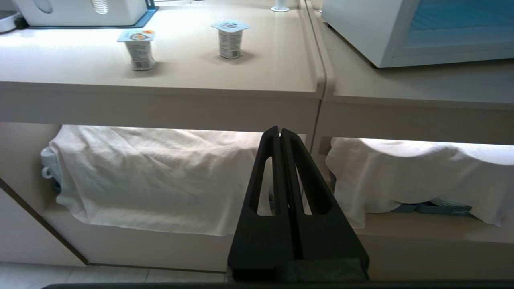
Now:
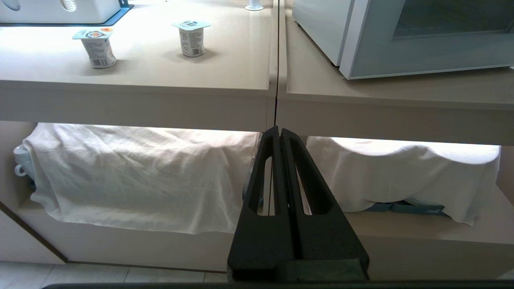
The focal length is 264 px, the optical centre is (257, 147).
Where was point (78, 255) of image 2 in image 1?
[99, 257]
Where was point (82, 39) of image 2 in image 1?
[126, 42]
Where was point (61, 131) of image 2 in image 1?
[87, 134]
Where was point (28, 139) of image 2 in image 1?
[54, 141]
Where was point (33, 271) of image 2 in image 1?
[53, 273]
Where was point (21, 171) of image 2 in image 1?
[48, 173]
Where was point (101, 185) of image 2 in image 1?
[127, 187]
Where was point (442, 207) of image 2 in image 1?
[469, 208]
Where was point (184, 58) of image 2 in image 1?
[223, 60]
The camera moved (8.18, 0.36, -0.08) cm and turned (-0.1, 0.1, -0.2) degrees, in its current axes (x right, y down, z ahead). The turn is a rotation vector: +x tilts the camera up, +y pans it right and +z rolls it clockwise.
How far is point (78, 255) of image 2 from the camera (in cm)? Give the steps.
Match in image 1: (99, 257)
Lens distortion: small
With the camera's turn undone = (99, 257) rotated by (0.1, -0.1, 0.2) degrees = (98, 256)
Shift in x = 98 - 78 = 20 px
Pixels from centre = 98 - 257 = -159 px
Depth = (focal length * move right - pixels from centre * move ahead) / shift = (264 * 8.18 - (-159) * (-0.08)) / 20 = (2159.52 - 12.72) / 20 = 2146.8 / 20 = 107.3 cm
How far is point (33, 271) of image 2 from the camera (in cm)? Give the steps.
Match in image 1: (53, 273)
Lens distortion: small
With the camera's turn undone = (53, 273) rotated by (0.1, -0.1, 0.2) degrees = (52, 272)
Shift in x = 52 - 33 = 19 px
Pixels from centre = 52 - 257 = -205 px
Depth = (focal length * move right - pixels from centre * move ahead) / shift = (264 * 8.18 - (-205) * (-0.08)) / 19 = (2159.52 - 16.4) / 19 = 2143.12 / 19 = 112.8 cm
